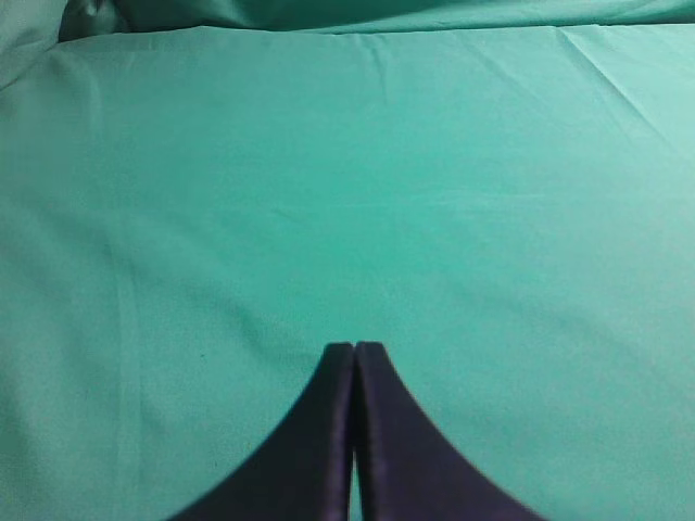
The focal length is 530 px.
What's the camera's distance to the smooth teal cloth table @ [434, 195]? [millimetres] 379 mm
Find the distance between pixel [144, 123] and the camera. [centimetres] 44.3 cm
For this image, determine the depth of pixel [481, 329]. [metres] 0.299 m
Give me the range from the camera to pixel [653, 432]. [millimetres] 260 mm
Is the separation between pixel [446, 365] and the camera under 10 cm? no
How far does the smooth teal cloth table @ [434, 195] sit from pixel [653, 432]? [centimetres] 19.2 cm
